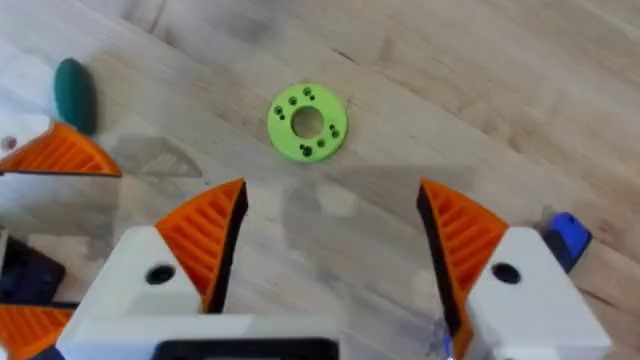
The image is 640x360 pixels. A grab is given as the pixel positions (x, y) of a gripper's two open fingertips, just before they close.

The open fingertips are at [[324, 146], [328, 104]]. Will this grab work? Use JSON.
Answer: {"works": false, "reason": "too_narrow"}

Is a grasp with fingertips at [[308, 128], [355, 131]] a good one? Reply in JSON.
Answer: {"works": true}

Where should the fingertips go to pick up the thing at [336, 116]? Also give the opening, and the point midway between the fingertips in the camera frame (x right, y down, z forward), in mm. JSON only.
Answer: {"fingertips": [[263, 125], [304, 124]], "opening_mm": 47, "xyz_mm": [-47, -58, 424]}

